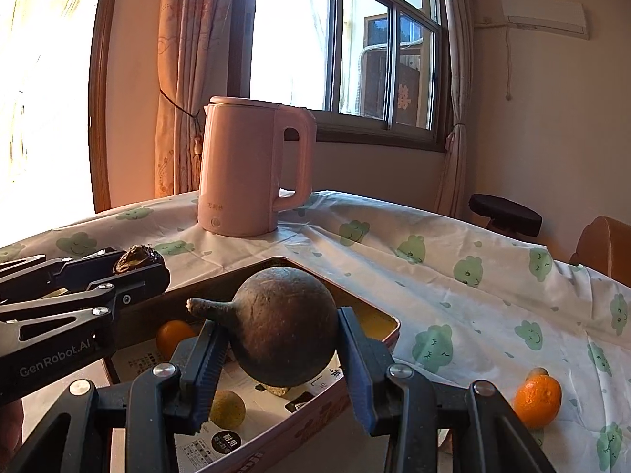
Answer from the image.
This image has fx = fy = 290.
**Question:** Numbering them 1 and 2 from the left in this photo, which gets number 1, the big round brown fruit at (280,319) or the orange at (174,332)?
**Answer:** the orange

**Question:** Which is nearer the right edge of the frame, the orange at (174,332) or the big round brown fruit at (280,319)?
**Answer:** the big round brown fruit

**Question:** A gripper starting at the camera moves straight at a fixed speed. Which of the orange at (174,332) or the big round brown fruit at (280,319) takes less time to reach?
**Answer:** the big round brown fruit

